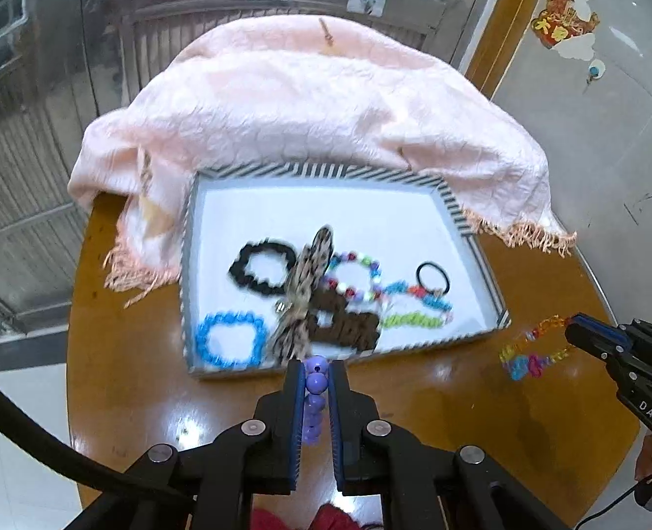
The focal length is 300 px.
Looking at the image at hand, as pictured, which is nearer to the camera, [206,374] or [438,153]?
[206,374]

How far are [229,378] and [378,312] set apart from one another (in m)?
0.158

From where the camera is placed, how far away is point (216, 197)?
0.336 m

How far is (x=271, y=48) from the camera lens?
414 millimetres

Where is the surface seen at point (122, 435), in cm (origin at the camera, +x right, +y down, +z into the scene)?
(-17.5, 14.2, 18.3)

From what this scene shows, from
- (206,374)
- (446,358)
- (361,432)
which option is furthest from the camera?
(446,358)

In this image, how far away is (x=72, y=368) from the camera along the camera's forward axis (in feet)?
0.659

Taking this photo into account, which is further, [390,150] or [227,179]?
[390,150]

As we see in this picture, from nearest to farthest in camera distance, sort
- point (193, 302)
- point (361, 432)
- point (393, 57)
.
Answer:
point (361, 432)
point (193, 302)
point (393, 57)

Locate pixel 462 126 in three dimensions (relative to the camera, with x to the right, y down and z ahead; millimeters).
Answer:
(195, -202, 370)

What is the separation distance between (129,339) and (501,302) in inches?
15.55

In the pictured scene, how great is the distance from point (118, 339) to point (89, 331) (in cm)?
3.7

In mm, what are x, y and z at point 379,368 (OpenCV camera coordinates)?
(51, 97, 270)

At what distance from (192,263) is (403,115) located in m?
0.352

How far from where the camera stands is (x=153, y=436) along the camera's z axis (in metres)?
0.191

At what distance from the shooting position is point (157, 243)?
0.861ft

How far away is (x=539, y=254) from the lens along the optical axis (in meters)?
0.441

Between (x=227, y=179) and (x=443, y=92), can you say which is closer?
(x=227, y=179)

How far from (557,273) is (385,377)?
1.354ft

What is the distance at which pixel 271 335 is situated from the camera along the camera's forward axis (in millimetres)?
264

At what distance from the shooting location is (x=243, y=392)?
233 mm

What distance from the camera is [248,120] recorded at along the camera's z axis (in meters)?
0.282

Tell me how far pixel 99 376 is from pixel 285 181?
0.977 feet
